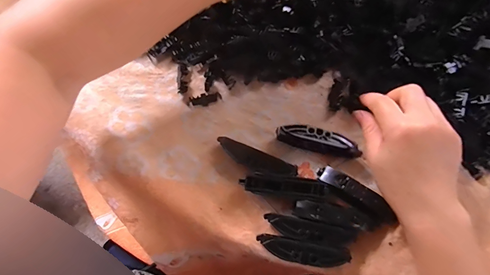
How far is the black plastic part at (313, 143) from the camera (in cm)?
31.5
